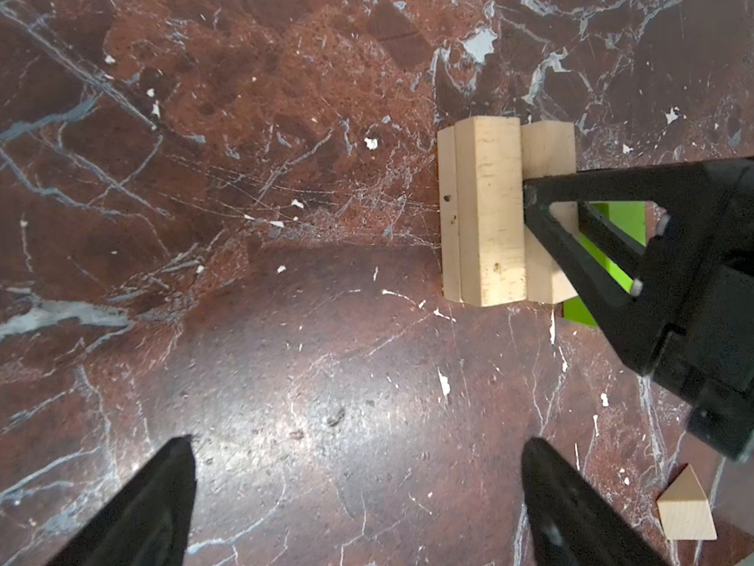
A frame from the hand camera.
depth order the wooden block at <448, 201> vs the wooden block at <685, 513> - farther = wooden block at <685, 513>
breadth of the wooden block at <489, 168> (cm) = 2.8
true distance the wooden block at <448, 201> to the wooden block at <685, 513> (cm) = 26.0
